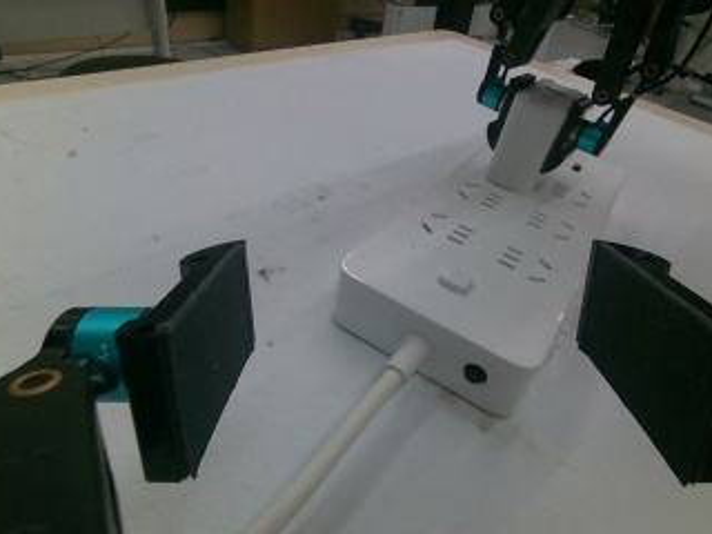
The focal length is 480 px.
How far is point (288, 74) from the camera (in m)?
0.444
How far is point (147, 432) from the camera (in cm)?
7.1
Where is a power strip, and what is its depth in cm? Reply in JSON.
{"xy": [466, 274], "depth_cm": 19.8}
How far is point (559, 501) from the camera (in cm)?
16.3
